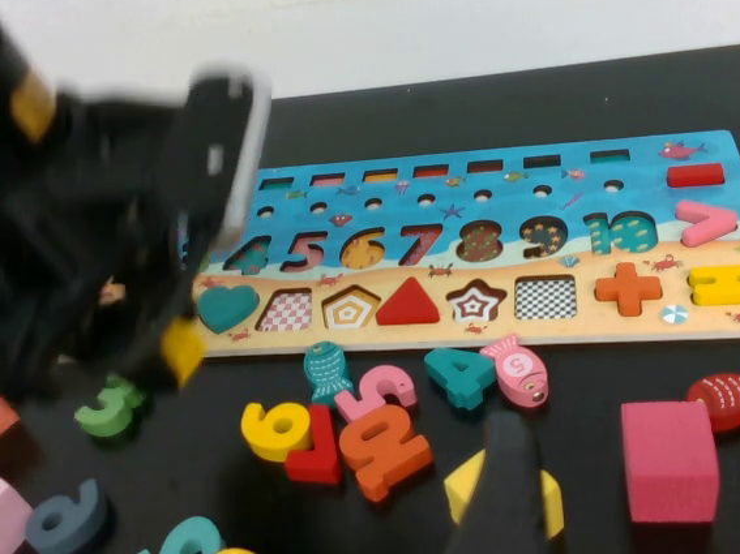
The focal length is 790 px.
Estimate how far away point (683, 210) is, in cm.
42.1
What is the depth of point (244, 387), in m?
0.395
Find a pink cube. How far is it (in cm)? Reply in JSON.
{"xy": [671, 463], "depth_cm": 28.9}
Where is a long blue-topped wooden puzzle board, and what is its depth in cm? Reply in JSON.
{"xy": [505, 240], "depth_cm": 42.7}
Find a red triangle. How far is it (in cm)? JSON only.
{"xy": [410, 305], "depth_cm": 40.5}
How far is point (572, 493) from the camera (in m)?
0.326
